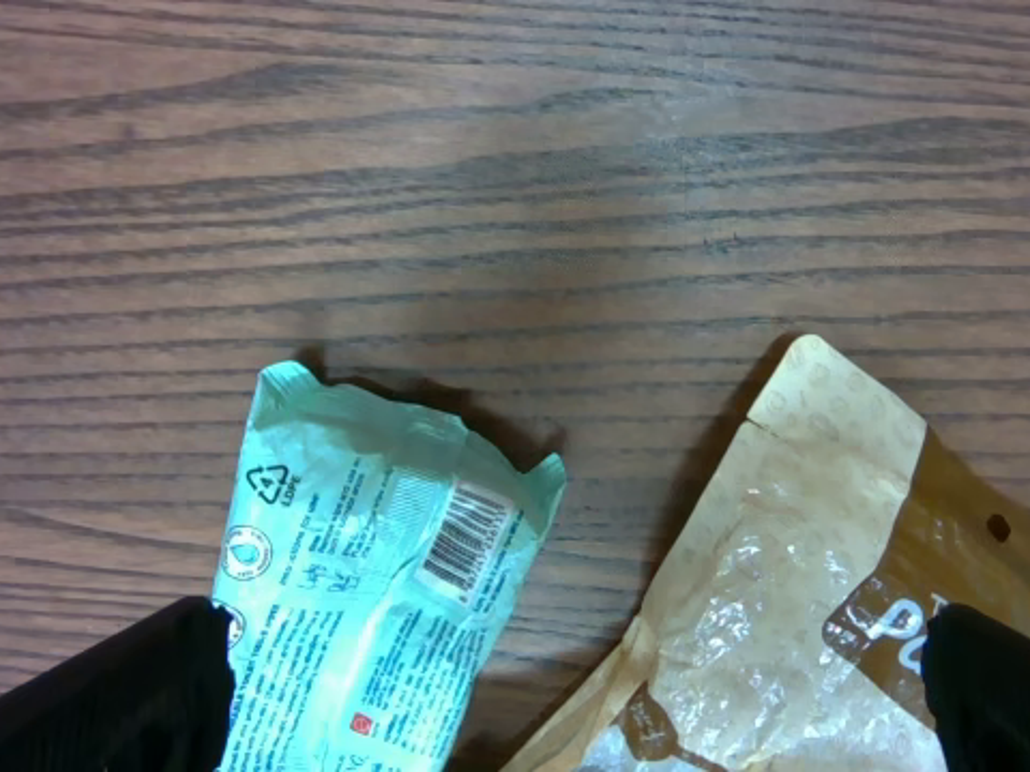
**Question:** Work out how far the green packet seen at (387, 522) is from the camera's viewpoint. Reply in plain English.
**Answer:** Around 16.6 cm.

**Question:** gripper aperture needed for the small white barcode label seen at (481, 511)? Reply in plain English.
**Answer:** About 1.4 cm.

